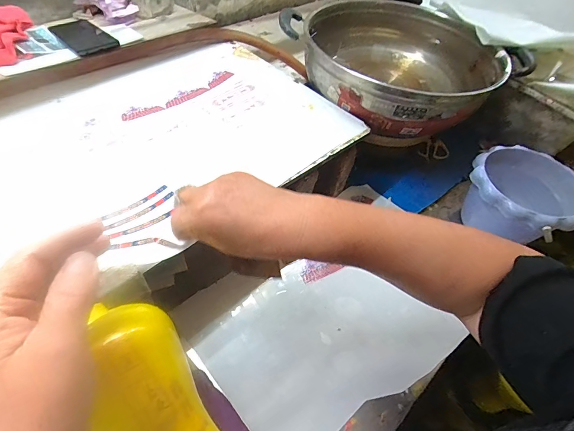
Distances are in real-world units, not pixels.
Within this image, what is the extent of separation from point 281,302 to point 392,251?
217 mm

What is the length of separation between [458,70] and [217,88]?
0.443m

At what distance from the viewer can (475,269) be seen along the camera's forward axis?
0.313m

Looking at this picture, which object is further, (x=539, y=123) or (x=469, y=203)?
(x=539, y=123)

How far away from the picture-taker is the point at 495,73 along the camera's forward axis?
0.578m

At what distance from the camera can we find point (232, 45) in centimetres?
65.0

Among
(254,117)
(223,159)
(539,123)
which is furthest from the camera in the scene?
(539,123)

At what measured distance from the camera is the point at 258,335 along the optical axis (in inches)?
17.42

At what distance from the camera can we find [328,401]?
0.406 metres

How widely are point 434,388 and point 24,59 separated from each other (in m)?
0.987

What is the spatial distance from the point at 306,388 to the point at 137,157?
36.9 cm

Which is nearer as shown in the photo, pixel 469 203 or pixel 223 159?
pixel 223 159

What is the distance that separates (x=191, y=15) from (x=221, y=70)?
237 mm

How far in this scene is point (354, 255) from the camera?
30.7 centimetres

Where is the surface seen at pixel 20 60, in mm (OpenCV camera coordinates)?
(-435, -253, 538)

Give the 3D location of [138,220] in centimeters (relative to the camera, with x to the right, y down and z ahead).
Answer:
(-16.6, 0.5, 37.6)

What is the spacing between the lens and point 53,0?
2.164 ft

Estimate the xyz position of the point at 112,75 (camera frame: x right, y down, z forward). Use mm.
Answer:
(-289, -231, 553)

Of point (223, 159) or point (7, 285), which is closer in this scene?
point (7, 285)

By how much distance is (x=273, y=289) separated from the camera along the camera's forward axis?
48.8 cm

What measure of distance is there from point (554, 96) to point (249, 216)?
633mm

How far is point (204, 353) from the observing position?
0.422 meters

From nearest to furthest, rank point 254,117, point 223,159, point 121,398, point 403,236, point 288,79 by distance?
point 121,398, point 403,236, point 223,159, point 254,117, point 288,79
